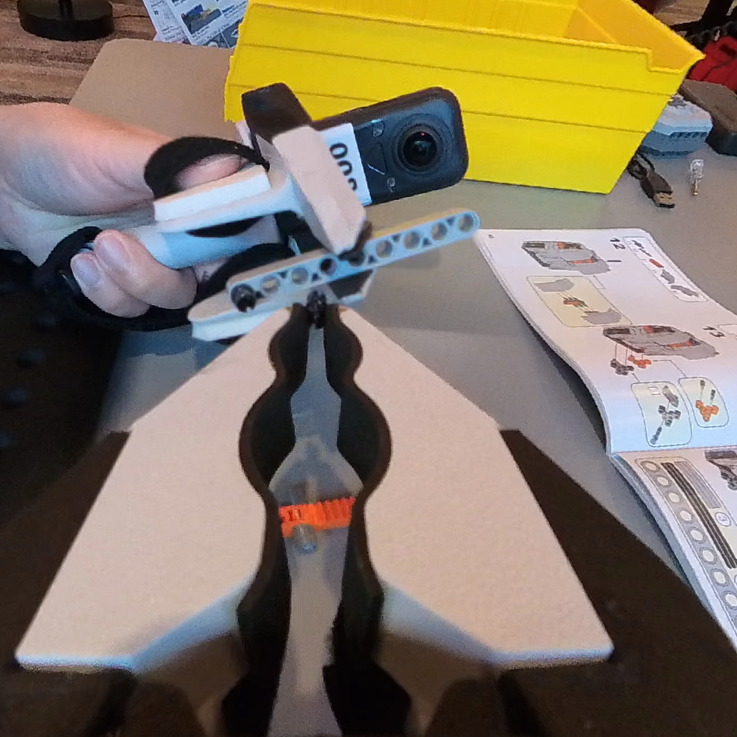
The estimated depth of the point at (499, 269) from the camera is 36.6 centimetres.
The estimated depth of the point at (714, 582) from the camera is 23.2 centimetres.
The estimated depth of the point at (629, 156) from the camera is 44.0 centimetres.
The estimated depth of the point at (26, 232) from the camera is 24.4 centimetres.
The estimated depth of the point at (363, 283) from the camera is 16.4 centimetres.
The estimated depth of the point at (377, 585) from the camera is 7.2 centimetres.
